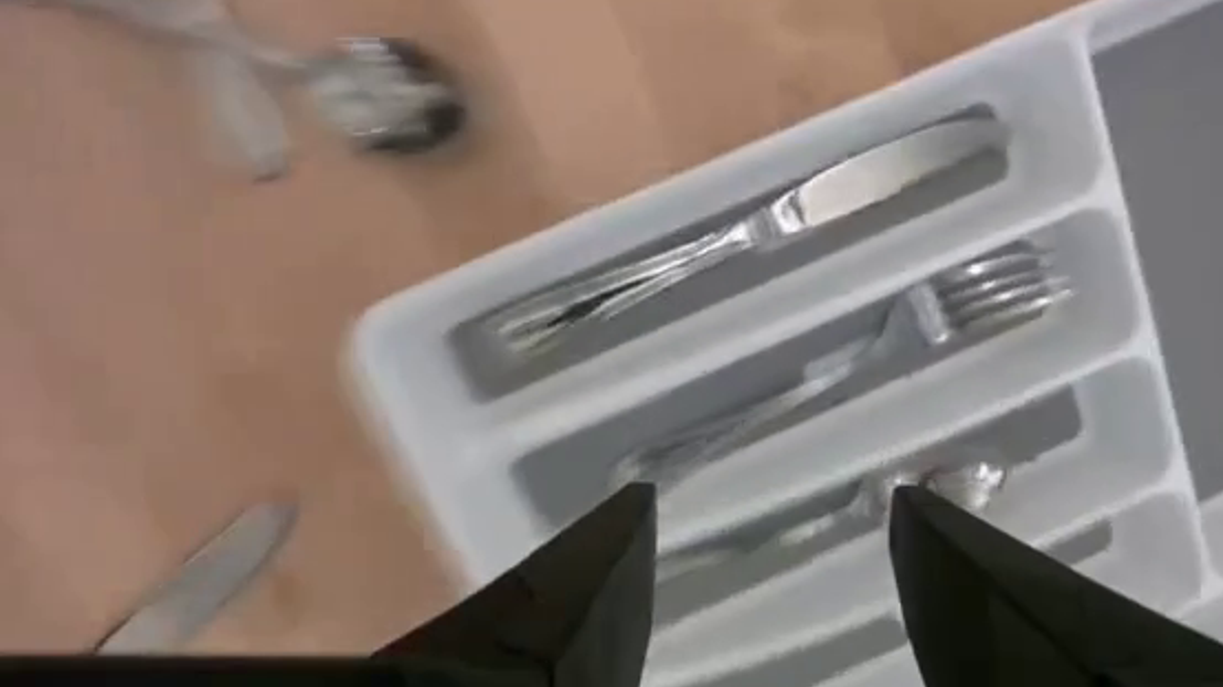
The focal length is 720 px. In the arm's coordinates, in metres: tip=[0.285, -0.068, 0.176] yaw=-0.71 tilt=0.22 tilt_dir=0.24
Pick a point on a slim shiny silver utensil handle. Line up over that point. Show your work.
Slim shiny silver utensil handle: pixel (533, 325)
Going straight down, the gripper lands at: (683, 359)
Gap right in the image ~ -0.054 m
Gap up in the image ~ 0.013 m
Image right, in the arm's axes = (cos(yaw), sin(yaw)) = (cos(-0.71), sin(-0.71)) = (0.758, -0.652)
Image up, in the arm's axes = (-sin(yaw), cos(yaw)) = (0.652, 0.758)
Move = gap right * image right + gap up * image up = -0.054 * (0.758, -0.652) + 0.013 * (0.652, 0.758) = (-0.032, 0.045) m
Goal = tip + move = (0.285, -0.068) + (-0.032, 0.045) = (0.253, -0.023) m
Length of the move = sqrt((-0.032)**2 + 0.045**2) = 0.055 m
Lined up before the move (within 0.02 m)? 0.055 >= 0.02, so no
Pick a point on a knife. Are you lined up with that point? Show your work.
Knife: pixel (895, 164)
Going straight down, the gripper lands at: (683, 359)
Gap right in the image ~ 0.080 m
Gap up in the image ~ 0.071 m
Image right, in the arm's axes = (cos(yaw), sin(yaw)) = (cos(-0.71), sin(-0.71)) = (0.758, -0.652)
Image up, in the arm's axes = (-sin(yaw), cos(yaw)) = (0.652, 0.758)
Move = gap right * image right + gap up * image up = 0.080 * (0.758, -0.652) + 0.071 * (0.652, 0.758) = (0.107, 0.002) m
Goal = tip + move = (0.285, -0.068) + (0.107, 0.002) = (0.392, -0.066) m
Length of the move = sqrt(0.107**2 + 0.002**2) = 0.107 m
Lined up (within 0.02 m)? 0.107 >= 0.02, so no
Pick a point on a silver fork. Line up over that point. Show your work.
Silver fork: pixel (994, 292)
Going straight down, the gripper lands at: (683, 359)
Gap right in the image ~ 0.124 m
Gap up in the image ~ 0.024 m
Image right, in the arm's axes = (cos(yaw), sin(yaw)) = (cos(-0.71), sin(-0.71)) = (0.758, -0.652)
Image up, in the arm's axes = (-sin(yaw), cos(yaw)) = (0.652, 0.758)
Move = gap right * image right + gap up * image up = 0.124 * (0.758, -0.652) + 0.024 * (0.652, 0.758) = (0.110, -0.063) m
Goal = tip + move = (0.285, -0.068) + (0.110, -0.063) = (0.395, -0.131) m
Length of the move = sqrt(0.110**2 + (-0.063)**2) = 0.127 m
Lined up before the move (within 0.02 m)? 0.127 >= 0.02, so no
